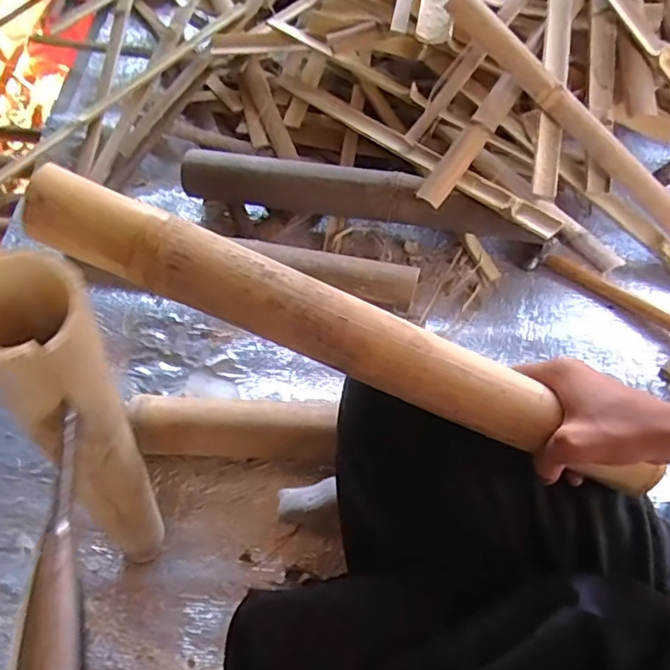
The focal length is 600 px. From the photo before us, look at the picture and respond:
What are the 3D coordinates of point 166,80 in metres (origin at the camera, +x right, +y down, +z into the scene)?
(-0.298, -0.453, 1.077)

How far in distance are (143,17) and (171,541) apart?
0.982 m

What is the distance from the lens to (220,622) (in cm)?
64.1

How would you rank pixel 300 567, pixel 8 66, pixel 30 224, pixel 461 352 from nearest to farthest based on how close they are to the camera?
pixel 30 224 → pixel 461 352 → pixel 300 567 → pixel 8 66

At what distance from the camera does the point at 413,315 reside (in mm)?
813

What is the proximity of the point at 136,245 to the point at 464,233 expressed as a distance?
0.546m

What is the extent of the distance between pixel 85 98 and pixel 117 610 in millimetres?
847

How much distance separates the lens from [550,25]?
819mm

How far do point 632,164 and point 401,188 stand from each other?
32.0 cm

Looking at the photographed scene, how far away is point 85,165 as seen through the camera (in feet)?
3.193

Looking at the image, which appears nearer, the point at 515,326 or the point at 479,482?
the point at 479,482

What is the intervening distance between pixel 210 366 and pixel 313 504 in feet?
0.856

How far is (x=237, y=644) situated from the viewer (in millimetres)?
558

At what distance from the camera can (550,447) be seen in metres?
0.445

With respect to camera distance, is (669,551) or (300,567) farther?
(300,567)

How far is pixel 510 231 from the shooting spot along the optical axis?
81.8 cm

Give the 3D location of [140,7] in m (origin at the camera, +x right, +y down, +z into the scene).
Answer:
(-0.381, -0.643, 1.192)

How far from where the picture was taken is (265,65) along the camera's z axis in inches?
38.34

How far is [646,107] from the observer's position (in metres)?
0.838

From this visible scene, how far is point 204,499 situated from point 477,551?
0.356 metres

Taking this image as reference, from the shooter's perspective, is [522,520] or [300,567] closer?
[522,520]

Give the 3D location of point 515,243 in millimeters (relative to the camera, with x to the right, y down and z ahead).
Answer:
(256, -129, 840)

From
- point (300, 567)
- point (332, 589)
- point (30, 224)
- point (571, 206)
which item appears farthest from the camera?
point (571, 206)
